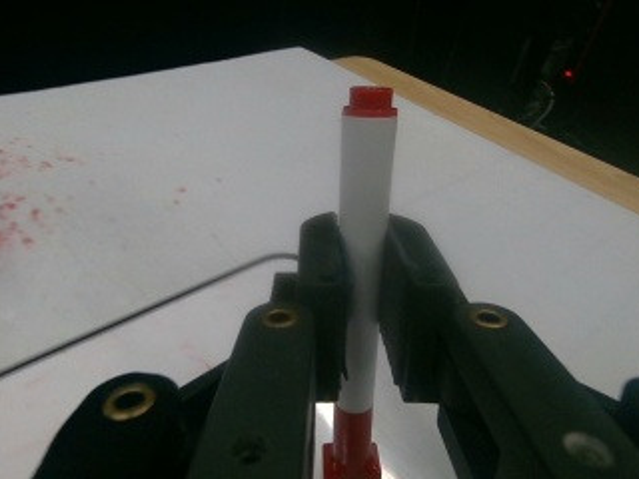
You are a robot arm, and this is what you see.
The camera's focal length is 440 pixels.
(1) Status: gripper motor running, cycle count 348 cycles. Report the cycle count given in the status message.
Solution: The cycle count is 348 cycles.
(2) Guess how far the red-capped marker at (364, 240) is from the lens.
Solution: 93 mm
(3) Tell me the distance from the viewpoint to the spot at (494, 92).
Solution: 1488 mm
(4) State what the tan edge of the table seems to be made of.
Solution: Wood or wood-like material
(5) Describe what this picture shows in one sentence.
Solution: A dark gripper holds a white and red marker upright above a white table with red marks on its surface.
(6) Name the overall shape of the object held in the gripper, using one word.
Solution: Cylindrical
